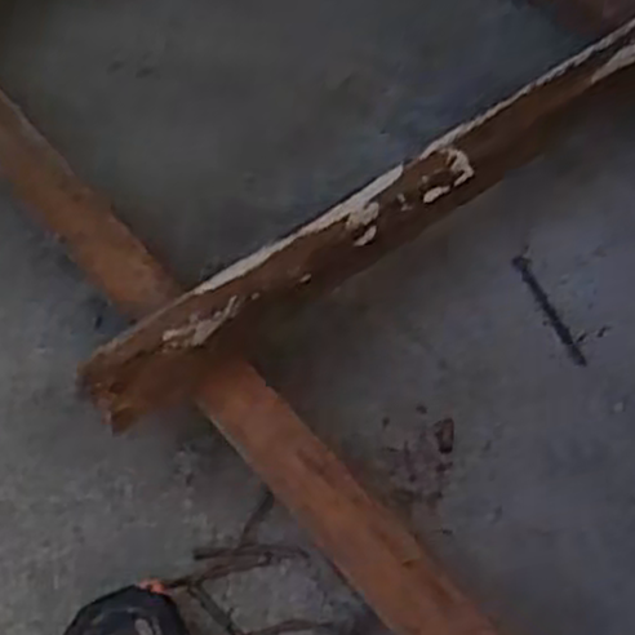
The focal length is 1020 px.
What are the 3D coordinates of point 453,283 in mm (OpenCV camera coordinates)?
(105, -26, 783)

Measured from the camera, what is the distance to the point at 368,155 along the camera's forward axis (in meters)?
0.866

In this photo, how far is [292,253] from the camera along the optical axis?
0.709m

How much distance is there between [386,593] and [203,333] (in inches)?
8.17

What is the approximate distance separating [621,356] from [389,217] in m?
0.200

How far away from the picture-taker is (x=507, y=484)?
69.9cm

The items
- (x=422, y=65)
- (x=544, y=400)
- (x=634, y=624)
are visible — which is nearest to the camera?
(x=634, y=624)

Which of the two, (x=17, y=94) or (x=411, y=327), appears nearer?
(x=411, y=327)

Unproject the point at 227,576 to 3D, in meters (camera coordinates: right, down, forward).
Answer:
(-0.060, 0.172, 0.675)

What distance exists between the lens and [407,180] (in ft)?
2.431

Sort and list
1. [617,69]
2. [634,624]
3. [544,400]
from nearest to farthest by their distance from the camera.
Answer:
[634,624] → [544,400] → [617,69]

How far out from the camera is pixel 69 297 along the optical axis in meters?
0.816

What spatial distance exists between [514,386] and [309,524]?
193 mm

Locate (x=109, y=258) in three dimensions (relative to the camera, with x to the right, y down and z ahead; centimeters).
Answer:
(-15.6, -4.4, 76.3)

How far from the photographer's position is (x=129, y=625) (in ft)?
2.025

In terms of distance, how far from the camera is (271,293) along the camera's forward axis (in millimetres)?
704

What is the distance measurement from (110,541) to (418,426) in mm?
229

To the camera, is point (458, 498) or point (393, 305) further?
point (393, 305)

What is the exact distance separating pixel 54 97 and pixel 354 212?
0.319 metres

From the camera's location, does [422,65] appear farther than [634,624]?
Yes

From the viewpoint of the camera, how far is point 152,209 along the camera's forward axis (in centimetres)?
80.7

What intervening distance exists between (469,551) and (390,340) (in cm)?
17.0

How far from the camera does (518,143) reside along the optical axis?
0.775 m
